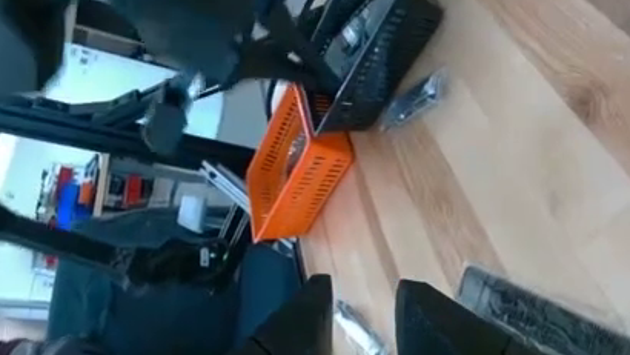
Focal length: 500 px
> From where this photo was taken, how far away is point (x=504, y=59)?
That's 331 mm.
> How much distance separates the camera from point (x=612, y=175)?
I'd say 245 mm.
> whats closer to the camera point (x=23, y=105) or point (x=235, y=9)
point (x=235, y=9)
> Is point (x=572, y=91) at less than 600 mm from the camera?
yep
